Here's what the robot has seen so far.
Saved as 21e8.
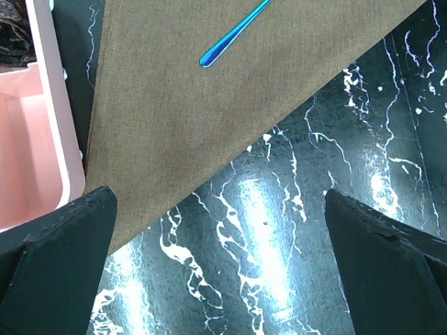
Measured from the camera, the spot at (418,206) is 37 centimeters away.
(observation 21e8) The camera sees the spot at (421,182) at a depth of 37 centimeters.
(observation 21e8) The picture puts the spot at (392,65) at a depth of 37 centimeters.
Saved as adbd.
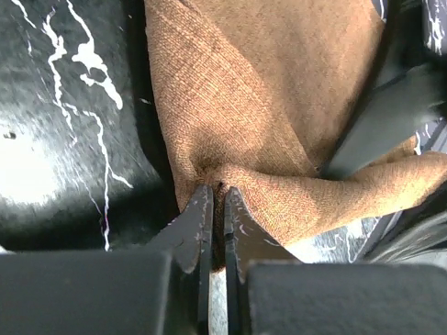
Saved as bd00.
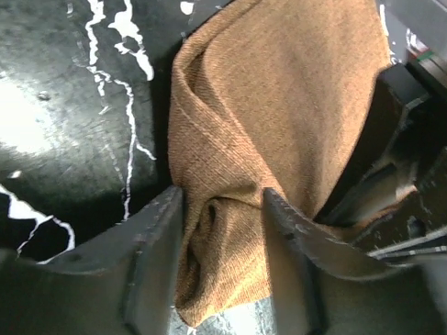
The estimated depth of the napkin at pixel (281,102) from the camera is 19 centimeters.
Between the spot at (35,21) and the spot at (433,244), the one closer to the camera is the spot at (35,21).
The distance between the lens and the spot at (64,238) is 12 centimeters.
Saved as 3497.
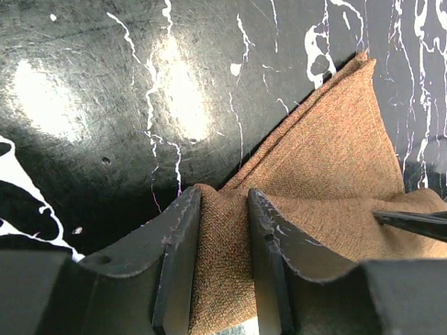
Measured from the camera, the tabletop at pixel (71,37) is 11 centimeters away.
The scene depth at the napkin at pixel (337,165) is 21 centimeters.
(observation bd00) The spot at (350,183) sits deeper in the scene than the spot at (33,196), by 6 centimeters.
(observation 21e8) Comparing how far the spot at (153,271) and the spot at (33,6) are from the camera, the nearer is the spot at (33,6).
